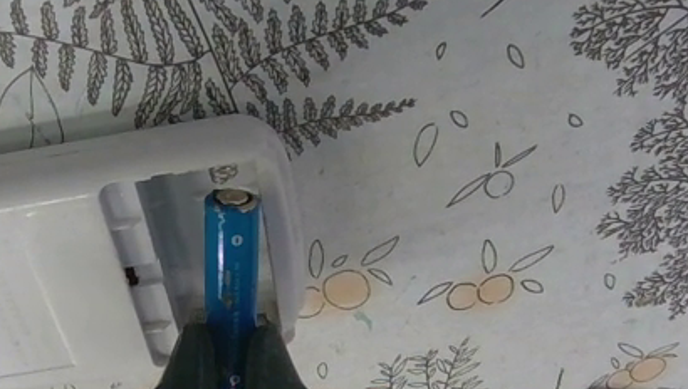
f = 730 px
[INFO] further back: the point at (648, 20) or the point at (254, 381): the point at (648, 20)
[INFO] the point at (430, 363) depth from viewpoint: 7.6 inches
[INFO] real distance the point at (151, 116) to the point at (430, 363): 4.0 inches
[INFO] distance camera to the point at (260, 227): 5.5 inches
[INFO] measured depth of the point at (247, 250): 5.1 inches
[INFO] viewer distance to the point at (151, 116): 5.4 inches
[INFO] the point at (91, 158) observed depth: 4.9 inches
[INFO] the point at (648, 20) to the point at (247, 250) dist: 3.4 inches
